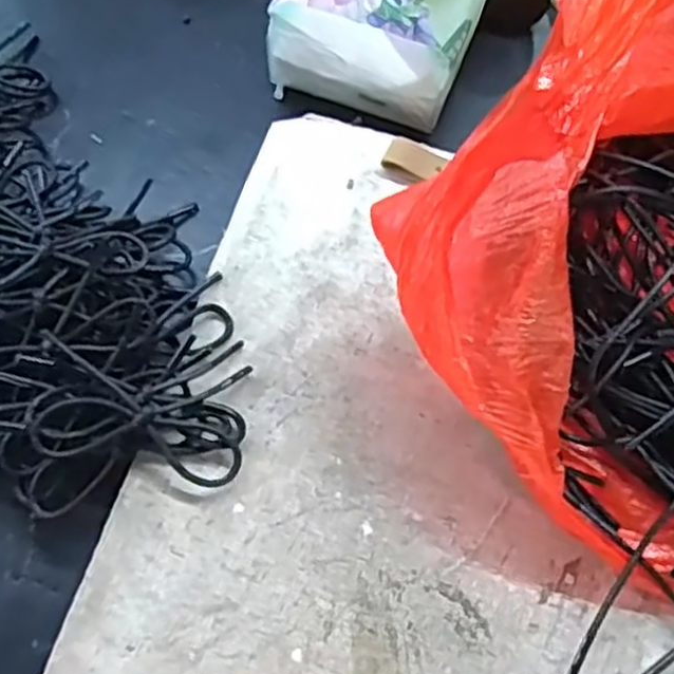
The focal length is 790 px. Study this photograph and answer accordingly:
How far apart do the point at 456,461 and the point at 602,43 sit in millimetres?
158

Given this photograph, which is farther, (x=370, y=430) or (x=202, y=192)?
(x=202, y=192)

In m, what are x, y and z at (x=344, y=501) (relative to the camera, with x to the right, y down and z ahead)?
(0.003, 0.059, 0.294)

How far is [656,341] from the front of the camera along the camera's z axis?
0.947ft

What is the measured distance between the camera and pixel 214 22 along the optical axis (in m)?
0.43

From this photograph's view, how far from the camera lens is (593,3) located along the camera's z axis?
0.24 metres

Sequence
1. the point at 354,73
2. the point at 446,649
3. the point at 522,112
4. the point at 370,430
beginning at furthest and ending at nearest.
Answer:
the point at 354,73 > the point at 370,430 > the point at 446,649 > the point at 522,112

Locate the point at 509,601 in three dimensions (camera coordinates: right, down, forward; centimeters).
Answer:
(6.1, 9.2, 28.0)

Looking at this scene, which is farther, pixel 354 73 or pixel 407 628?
pixel 354 73

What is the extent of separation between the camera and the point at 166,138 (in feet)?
1.30

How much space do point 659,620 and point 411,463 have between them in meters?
0.10

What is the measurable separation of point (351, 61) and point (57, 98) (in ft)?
0.51

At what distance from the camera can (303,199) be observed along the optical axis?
1.138 ft

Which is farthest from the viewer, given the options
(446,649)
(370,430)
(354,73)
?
(354,73)

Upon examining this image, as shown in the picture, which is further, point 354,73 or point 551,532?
point 354,73

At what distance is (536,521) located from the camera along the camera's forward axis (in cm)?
29.2

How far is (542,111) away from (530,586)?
0.16m

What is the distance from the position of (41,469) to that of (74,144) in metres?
0.17

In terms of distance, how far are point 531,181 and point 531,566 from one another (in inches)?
5.38

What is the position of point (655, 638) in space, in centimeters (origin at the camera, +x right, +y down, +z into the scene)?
(11.0, 10.4, 27.5)

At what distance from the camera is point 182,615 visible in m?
0.28

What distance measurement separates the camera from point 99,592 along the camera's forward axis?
27.9 cm

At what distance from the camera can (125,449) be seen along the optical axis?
0.961 feet
